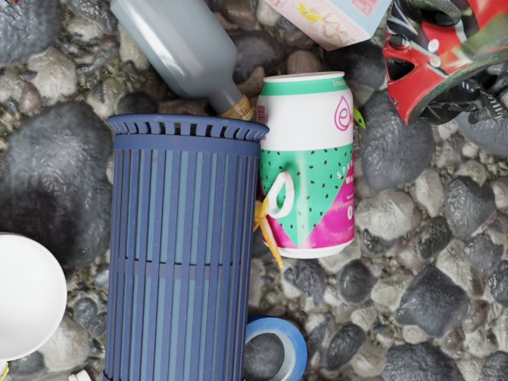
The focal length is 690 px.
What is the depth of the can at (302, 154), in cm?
65.9
